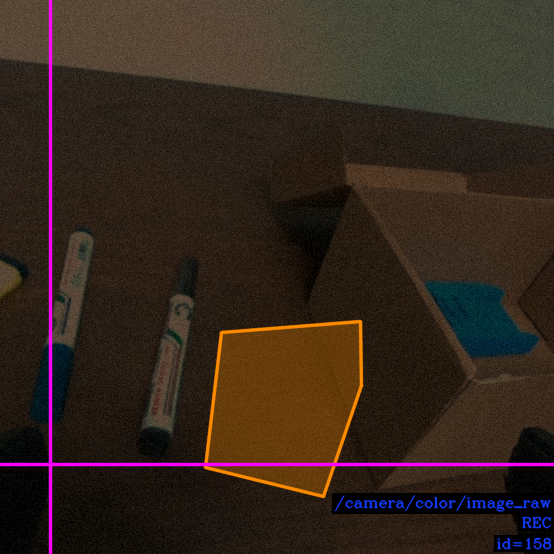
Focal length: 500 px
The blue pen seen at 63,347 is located 20 centimeters from the end effector's fingertips.
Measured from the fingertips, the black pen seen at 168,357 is 18 centimeters away.
